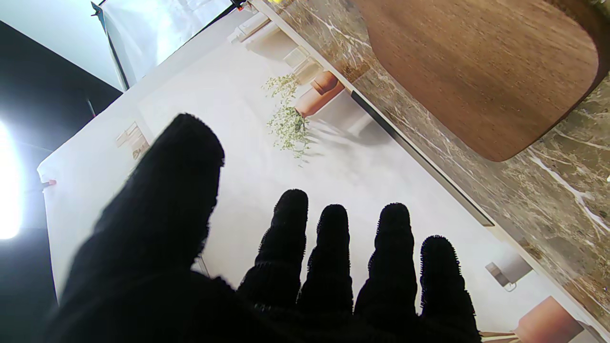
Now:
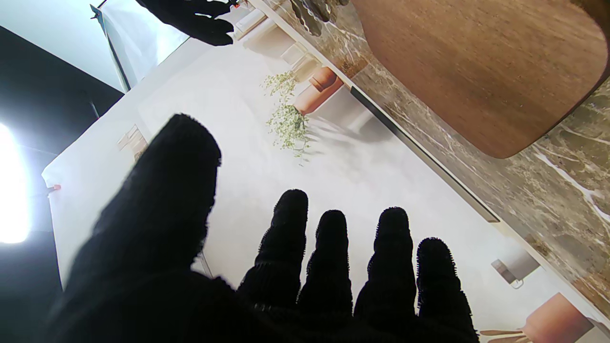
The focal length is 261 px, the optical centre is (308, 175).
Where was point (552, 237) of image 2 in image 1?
[545, 239]
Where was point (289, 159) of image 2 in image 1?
[289, 160]
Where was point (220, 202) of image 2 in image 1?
[221, 201]
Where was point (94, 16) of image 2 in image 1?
[95, 13]
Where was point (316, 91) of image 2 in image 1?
[317, 94]
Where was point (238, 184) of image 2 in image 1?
[237, 183]
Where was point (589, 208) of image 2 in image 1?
[580, 210]
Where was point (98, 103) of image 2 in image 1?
[96, 101]
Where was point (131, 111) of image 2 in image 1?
[130, 108]
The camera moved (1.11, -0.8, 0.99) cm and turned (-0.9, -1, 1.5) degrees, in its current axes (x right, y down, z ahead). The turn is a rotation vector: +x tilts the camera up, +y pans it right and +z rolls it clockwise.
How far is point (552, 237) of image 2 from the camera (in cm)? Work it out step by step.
Match in image 1: (545, 239)
Lens distortion: small
With the camera's turn undone = (545, 239) rotated by (0.9, 1, -1.5) degrees = (554, 229)
Shift in y = 229 − 237 = -8 px, too small to triangulate
Estimated depth ≈ 36.2 cm
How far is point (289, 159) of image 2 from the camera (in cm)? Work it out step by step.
Match in image 1: (289, 160)
Lens distortion: small
With the camera's turn undone = (289, 160) rotated by (0.9, 1, -1.5) degrees = (293, 156)
Shift in x = 293 − 289 = 4 px, too small to triangulate
Estimated depth ≈ 77.7 cm
